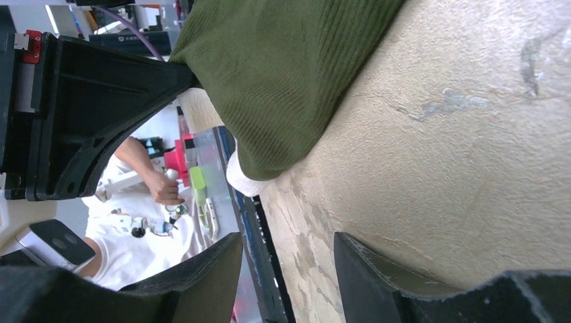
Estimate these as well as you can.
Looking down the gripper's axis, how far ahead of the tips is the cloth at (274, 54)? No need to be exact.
0.06 meters.

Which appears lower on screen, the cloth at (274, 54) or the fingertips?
The fingertips.

